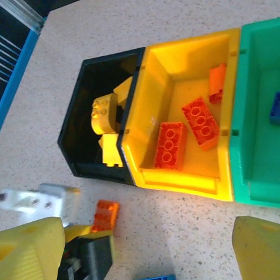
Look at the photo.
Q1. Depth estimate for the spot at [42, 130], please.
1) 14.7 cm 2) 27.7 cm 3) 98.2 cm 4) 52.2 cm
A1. 4) 52.2 cm

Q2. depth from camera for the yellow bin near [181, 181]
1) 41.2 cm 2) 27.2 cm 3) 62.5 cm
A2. 2) 27.2 cm

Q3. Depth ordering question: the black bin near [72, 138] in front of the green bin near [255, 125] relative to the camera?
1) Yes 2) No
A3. 2) No

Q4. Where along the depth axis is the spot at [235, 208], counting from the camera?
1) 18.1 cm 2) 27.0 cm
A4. 2) 27.0 cm

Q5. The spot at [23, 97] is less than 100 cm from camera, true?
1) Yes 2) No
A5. 1) Yes

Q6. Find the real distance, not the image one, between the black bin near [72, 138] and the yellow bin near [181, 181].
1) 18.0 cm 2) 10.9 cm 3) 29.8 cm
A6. 1) 18.0 cm

